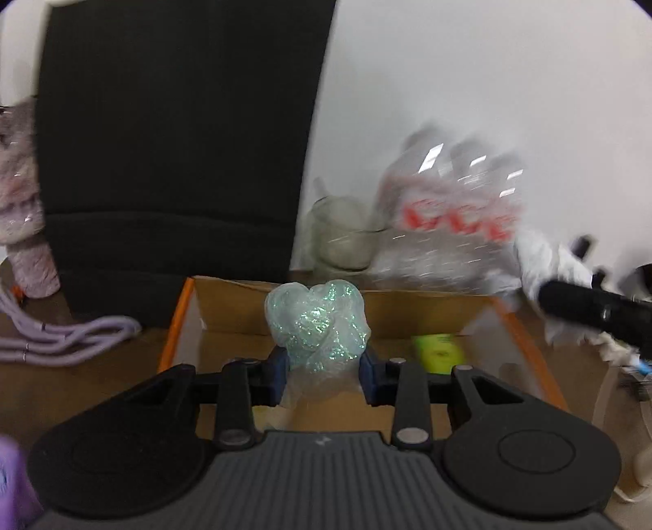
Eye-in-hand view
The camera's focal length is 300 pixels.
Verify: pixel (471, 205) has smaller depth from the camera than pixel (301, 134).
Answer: nope
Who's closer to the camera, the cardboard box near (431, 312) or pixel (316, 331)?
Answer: pixel (316, 331)
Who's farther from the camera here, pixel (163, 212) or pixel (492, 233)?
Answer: pixel (492, 233)
